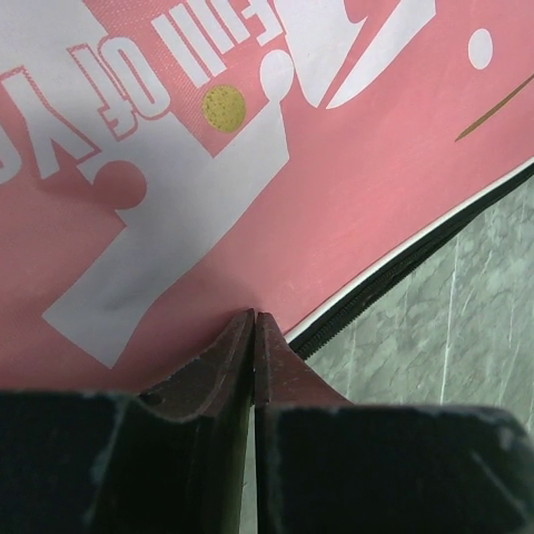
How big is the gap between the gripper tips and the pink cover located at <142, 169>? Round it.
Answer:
0.06 m
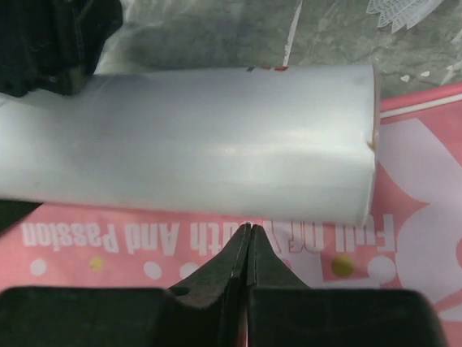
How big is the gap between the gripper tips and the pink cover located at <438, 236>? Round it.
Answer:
0.09 m
